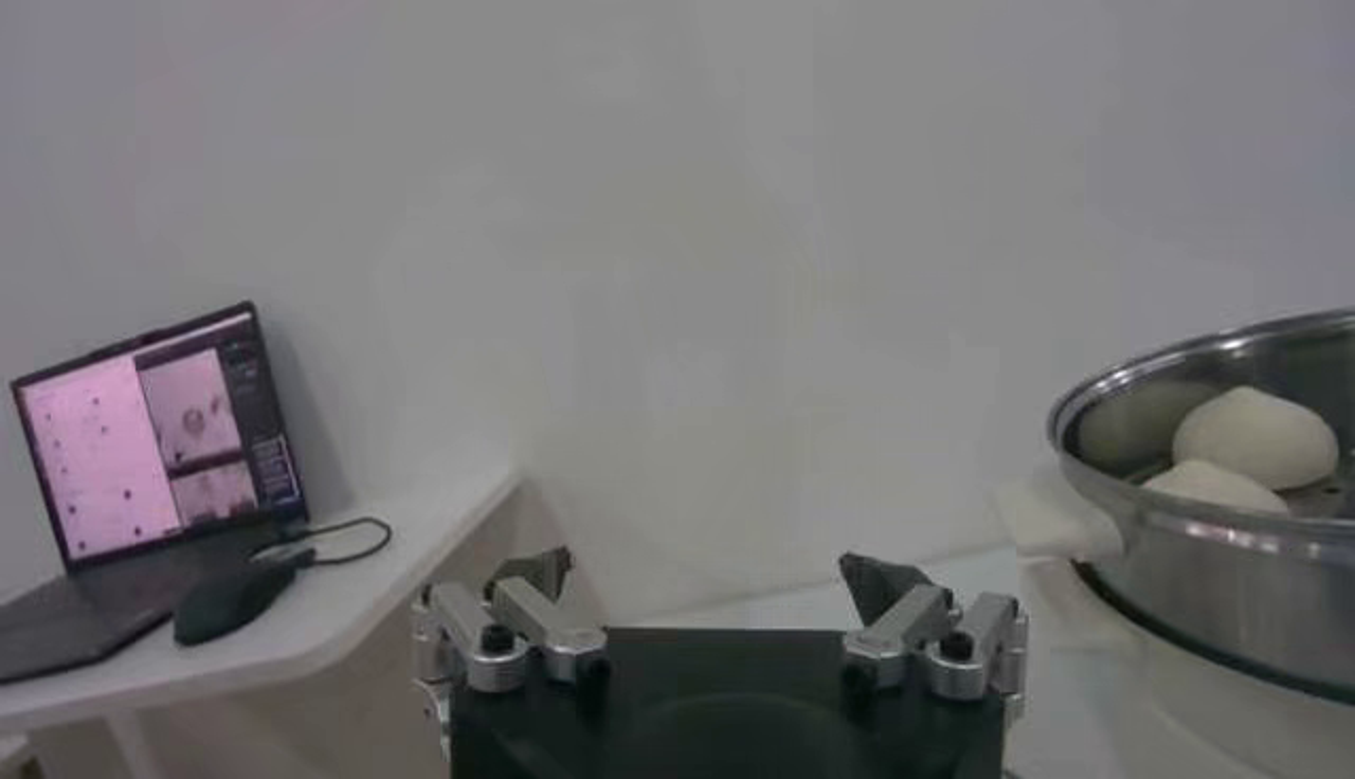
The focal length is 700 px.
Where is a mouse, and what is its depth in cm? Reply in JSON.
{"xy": [223, 604], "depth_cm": 51.0}
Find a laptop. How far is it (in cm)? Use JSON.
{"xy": [153, 418], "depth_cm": 78.7}
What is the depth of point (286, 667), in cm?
43.8
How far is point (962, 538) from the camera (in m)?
0.722
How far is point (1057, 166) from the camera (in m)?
0.632
